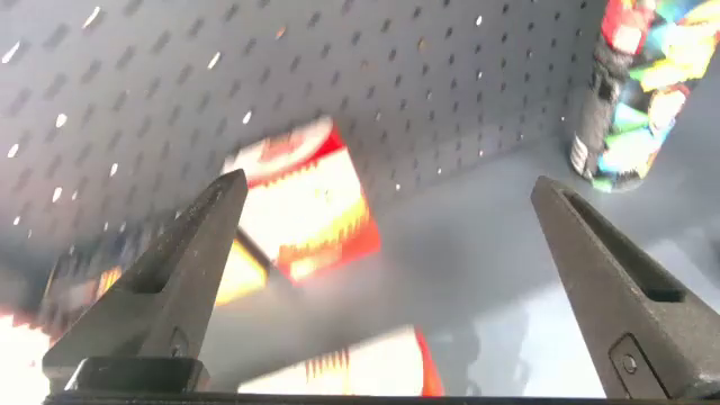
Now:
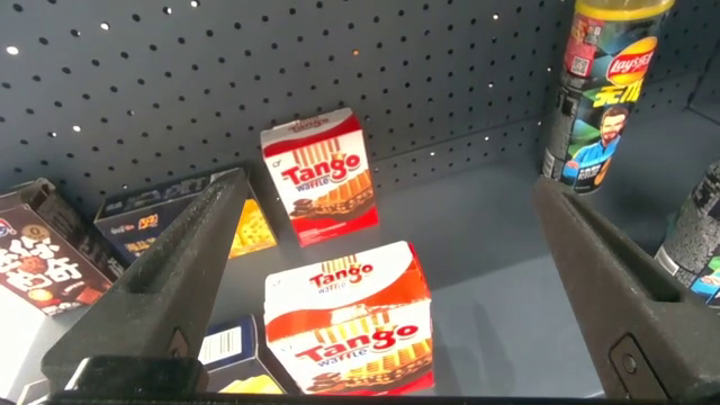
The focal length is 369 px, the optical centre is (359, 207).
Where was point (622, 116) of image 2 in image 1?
[680, 95]
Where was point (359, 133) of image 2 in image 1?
[344, 152]
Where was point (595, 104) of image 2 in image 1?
[646, 87]
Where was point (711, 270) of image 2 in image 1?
out of view
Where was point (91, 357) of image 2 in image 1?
on the gripper
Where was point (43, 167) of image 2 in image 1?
out of view
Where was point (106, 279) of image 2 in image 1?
hidden
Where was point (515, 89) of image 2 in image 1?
[534, 65]
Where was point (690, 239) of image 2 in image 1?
out of view
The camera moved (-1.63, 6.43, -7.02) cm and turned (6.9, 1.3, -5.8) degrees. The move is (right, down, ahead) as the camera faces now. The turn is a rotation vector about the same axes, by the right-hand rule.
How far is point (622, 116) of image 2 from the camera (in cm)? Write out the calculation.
Same point in image 1: (680, 95)
Lens distortion: small
Corrected for the turn = (680, 95) rotated by (-6.9, -1.3, 5.8) degrees = (665, 174)
Shift in y = 174 − 116 = 58 px
Pixels from centre = 174 − 207 = -33 px
Depth = (focal length × move down − pixels from centre × move ahead) / shift = (369 × 6.43 − (-33) × (-7.02)) / 58 = (2372.67 − 231.66) / 58 = 2141.01 / 58 = 36.9 cm
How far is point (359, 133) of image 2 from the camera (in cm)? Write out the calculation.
Same point in image 1: (344, 152)
Lens distortion: small
Corrected for the turn = (344, 152) rotated by (-6.9, -1.3, 5.8) degrees = (339, 195)
Shift in y = 195 − 133 = 62 px
Pixels from centre = 195 − 207 = -12 px
Depth = (focal length × move down − pixels from centre × move ahead) / shift = (369 × 6.43 − (-12) × (-7.02)) / 62 = (2372.67 − 84.24) / 62 = 2288.43 / 62 = 36.9 cm
